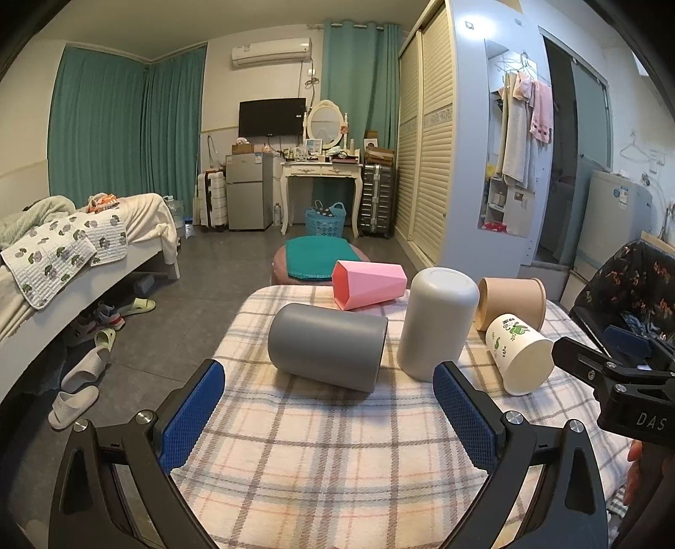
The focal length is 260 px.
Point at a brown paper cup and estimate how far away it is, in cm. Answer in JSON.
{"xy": [511, 302], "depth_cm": 26.8}
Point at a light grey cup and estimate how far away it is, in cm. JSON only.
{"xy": [435, 325], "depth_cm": 21.7}
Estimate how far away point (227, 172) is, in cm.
227.9
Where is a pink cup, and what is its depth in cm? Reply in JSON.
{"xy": [367, 289], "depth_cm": 34.4}
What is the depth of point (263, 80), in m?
2.115
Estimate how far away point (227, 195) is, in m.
2.393
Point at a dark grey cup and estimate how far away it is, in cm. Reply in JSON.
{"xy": [327, 346], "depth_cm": 21.0}
